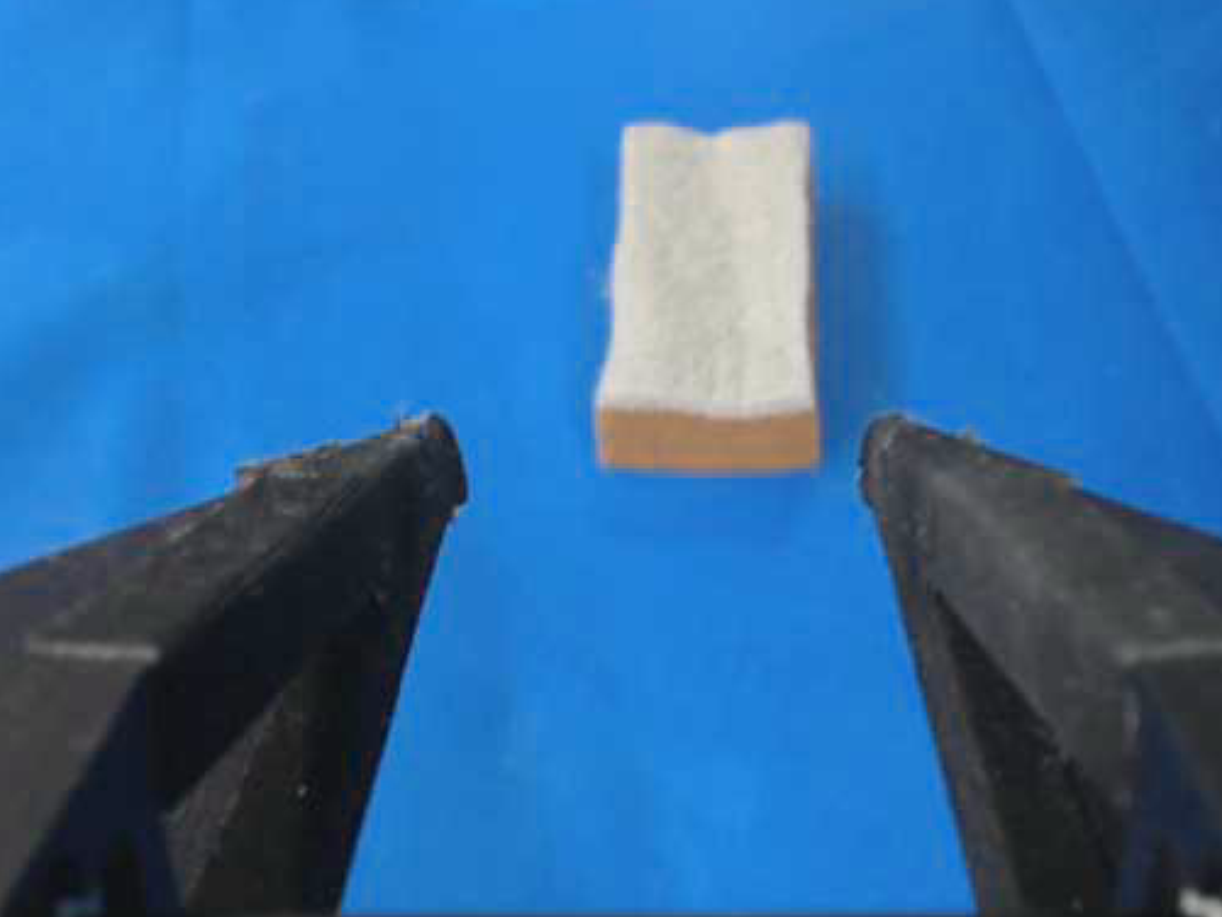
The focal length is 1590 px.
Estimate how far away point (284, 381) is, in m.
0.437
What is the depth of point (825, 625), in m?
0.381
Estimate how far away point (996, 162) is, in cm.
48.9
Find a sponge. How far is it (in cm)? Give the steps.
Pixel: (713, 286)
Edge pixels: (611, 300), (816, 296)
Apparent span = √((816 − 611)² + (300 − 296)²) = 205 px
Actual span ≈ 5.5 cm
Distance from the camera = focal length × actual span / apparent span = 1590 × 5.5 / 205 = 42.7 cm
